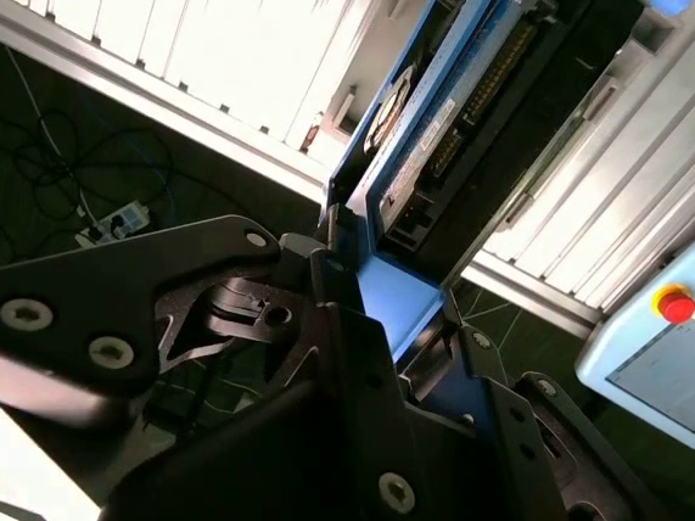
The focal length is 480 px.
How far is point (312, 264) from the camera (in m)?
0.12
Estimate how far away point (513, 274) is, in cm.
50.0
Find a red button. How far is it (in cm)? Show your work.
Position in the image: (676, 307)
Endpoints: (664, 295), (688, 318)
Size in the image = sqrt((688 - 664)^2 + (318 - 295)^2) = 33 px
Physical size: about 3.0 cm
Distance from the camera = focal length * physical size / size in the image = 480 * 3.0 / 33 = 43.6 cm
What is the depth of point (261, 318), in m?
0.11
